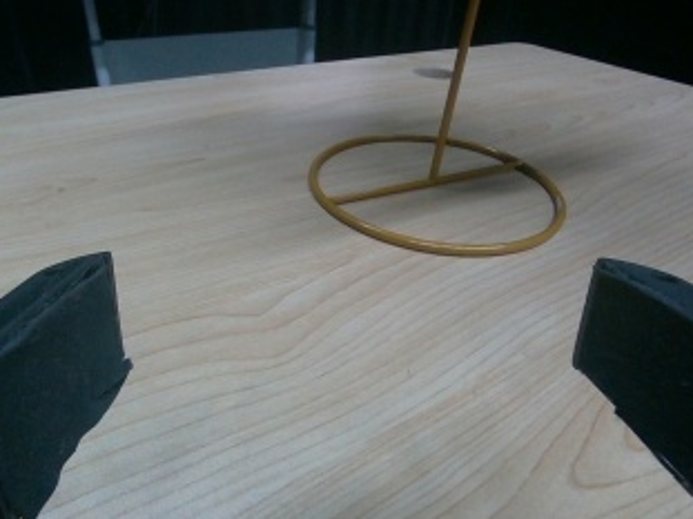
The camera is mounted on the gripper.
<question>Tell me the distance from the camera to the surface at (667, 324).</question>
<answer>7.1 centimeters</answer>
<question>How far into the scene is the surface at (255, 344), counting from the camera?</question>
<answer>19.1 centimeters</answer>
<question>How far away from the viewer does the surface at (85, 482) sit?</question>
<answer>13.8 centimeters</answer>
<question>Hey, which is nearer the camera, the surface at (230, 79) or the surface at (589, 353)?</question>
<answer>The surface at (589, 353)</answer>
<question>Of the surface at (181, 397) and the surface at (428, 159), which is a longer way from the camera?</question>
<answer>The surface at (428, 159)</answer>
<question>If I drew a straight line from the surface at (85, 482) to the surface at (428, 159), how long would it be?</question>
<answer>29.2 centimeters</answer>
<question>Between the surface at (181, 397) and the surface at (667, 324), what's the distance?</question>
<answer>14.6 centimeters</answer>
